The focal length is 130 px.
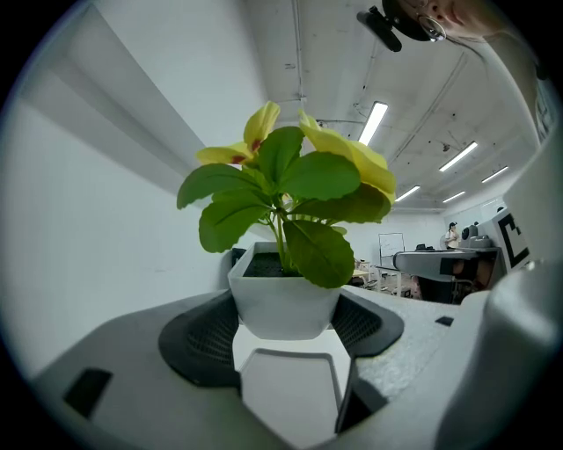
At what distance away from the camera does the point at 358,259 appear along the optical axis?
195.30 inches

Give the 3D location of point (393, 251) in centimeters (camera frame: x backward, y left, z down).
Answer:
(-453.0, -460.2, 115.6)

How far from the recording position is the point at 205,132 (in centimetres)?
38.1

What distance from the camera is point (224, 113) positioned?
0.48 meters

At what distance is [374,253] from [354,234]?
121.6cm

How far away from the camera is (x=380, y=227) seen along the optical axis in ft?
16.77

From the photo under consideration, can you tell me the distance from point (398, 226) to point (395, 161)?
344.4 cm

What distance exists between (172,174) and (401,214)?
7.65m

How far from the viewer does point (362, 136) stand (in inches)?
67.48

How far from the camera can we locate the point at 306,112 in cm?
181.2

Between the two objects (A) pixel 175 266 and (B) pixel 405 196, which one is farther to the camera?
(B) pixel 405 196

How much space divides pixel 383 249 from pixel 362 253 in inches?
35.95

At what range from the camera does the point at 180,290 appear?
1.428ft

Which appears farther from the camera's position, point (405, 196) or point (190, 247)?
point (405, 196)

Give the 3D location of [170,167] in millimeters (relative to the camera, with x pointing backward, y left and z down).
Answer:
(-397, 429, -217)

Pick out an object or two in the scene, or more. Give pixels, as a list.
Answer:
- white pot [283, 303]

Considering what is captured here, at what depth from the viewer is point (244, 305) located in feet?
0.22

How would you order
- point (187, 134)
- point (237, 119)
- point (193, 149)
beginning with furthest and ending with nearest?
point (237, 119)
point (193, 149)
point (187, 134)
